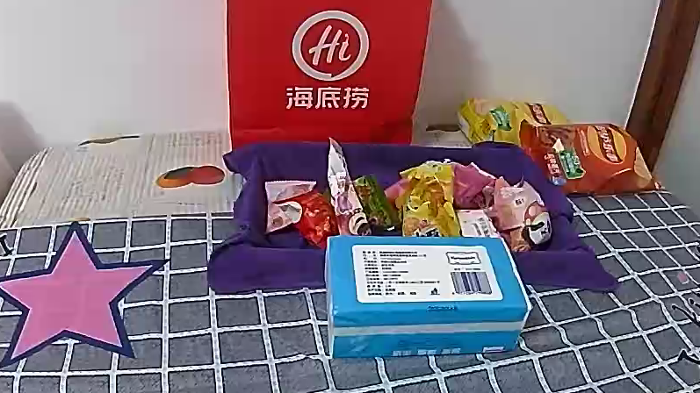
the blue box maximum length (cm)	16
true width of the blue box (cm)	10
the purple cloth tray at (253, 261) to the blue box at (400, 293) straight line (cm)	14
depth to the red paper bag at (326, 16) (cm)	54
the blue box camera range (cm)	41
